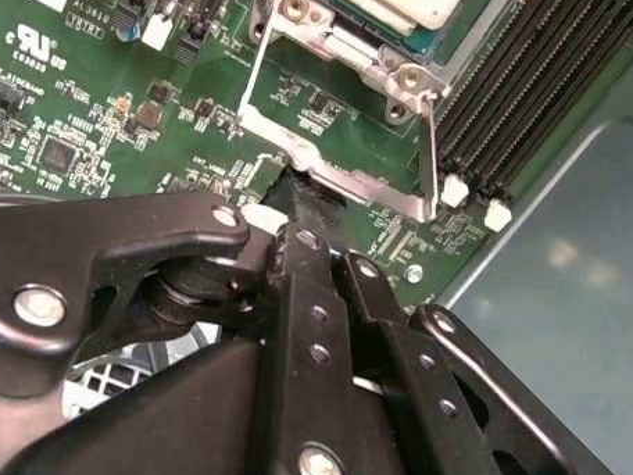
So how far away from us is point [20, 7] in this picture? (in centimeters) Reply in plain English.
Answer:
The distance between the lens and point [20, 7] is 17 centimetres.
For this image, is the camera closer to point [103, 264] or not, when compared with point [92, 43]? Answer yes or no.
Answer:
yes
Which has more distance from the camera: point [204, 153] or point [188, 300]? Reply in plain English.
Answer:
Looking at point [188, 300] and point [204, 153], the one further back is point [204, 153].
Which of point [487, 406] and point [524, 196] is at the front, depth-wise? Reply in plain English.
Answer:
Comparing how far point [487, 406] and point [524, 196] are from the camera, the nearer is point [487, 406].
For the log: distance between point [20, 7] and point [487, 406]? (in centimeters) Reply in plain English.
Answer:
A straight line from point [20, 7] to point [487, 406] would be 18 centimetres long.
